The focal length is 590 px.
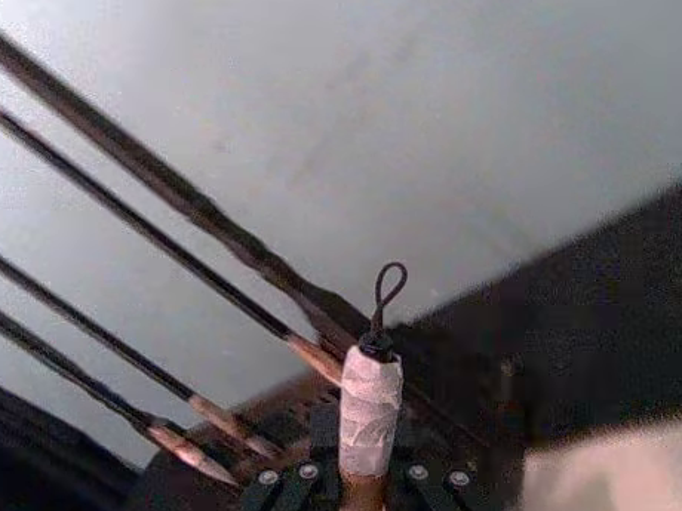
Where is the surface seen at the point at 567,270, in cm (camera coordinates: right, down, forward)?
(14.3, 0.9, 37.2)

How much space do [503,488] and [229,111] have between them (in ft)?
0.973

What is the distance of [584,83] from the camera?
318 mm

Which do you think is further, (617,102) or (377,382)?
(617,102)

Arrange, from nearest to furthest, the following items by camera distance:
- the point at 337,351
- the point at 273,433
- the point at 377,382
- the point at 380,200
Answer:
the point at 377,382 < the point at 337,351 < the point at 273,433 < the point at 380,200

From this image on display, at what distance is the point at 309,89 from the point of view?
37.9cm

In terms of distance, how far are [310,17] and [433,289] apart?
0.234m

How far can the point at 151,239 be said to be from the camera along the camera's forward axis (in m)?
0.250

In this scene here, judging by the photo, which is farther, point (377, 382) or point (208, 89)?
point (208, 89)

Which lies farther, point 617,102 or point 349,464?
point 617,102

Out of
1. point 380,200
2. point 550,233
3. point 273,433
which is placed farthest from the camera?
point 380,200

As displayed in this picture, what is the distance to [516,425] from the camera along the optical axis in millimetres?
305

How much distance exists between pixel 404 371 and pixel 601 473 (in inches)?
3.72

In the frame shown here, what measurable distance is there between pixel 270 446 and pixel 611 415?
200mm

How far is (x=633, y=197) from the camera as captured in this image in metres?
0.356

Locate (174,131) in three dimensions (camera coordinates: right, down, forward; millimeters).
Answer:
(-129, -96, 444)

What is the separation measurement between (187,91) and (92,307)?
38.4 cm

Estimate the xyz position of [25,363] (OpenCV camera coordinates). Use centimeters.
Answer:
(-48.2, 16.6, 88.6)

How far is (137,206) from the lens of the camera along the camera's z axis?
530 mm

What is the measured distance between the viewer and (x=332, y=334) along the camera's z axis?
26.5 cm

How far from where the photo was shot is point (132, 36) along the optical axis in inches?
15.47

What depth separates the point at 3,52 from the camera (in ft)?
0.717

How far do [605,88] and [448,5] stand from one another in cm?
9.7
